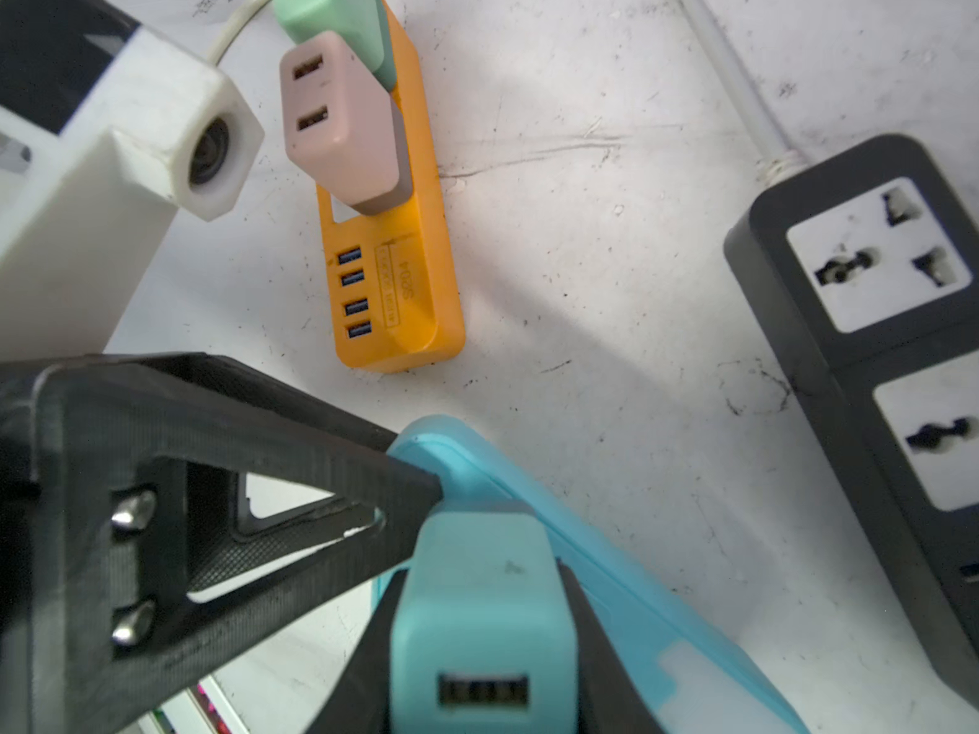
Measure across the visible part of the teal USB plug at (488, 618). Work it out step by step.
True size ≈ 2.5 cm
Edge pixels: (395, 618), (572, 618)
Apparent size = 572 - 395 = 177 px
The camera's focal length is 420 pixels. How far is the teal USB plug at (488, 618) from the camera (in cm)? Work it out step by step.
Depth = focal length * true size / apparent size = 420 * 2.5 / 177 = 5.9 cm
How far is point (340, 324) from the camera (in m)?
0.181
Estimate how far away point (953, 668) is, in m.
0.120
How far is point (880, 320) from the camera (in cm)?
12.1
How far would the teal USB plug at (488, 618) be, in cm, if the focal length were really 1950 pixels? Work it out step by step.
Depth = focal length * true size / apparent size = 1950 * 2.5 / 177 = 27.5 cm
